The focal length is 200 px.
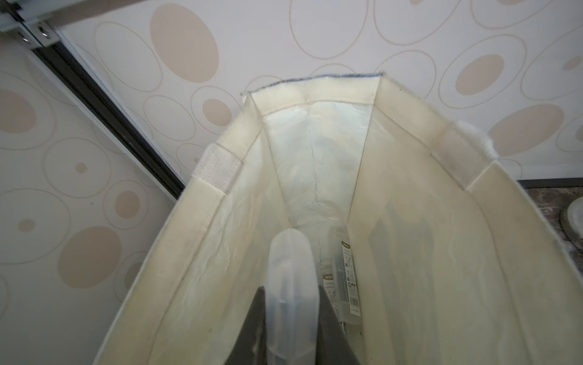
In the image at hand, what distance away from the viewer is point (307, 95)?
22.4 cm

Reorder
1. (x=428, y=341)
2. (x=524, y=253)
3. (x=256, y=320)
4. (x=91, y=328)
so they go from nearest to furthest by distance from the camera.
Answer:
(x=256, y=320), (x=524, y=253), (x=428, y=341), (x=91, y=328)

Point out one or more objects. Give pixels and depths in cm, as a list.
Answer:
- labelled case (348,284): 33.5 cm

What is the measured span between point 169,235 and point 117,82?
400mm

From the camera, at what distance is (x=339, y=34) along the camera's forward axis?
292 mm

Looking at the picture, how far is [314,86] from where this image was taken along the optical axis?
0.217m

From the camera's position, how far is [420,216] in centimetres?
20.3

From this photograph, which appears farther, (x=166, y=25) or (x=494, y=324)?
(x=166, y=25)

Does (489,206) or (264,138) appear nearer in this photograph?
(489,206)

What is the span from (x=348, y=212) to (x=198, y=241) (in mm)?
281

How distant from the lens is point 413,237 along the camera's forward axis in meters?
0.217

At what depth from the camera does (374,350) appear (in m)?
0.277

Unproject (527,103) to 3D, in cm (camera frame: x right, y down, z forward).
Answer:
(39.0, -12.0, 33.2)

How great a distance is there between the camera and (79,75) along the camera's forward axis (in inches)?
14.24

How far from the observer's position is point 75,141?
0.373m

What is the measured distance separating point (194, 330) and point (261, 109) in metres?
0.196

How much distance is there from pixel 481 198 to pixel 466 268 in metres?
0.047

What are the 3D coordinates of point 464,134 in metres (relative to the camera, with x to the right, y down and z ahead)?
(0.119, -0.030, 0.138)
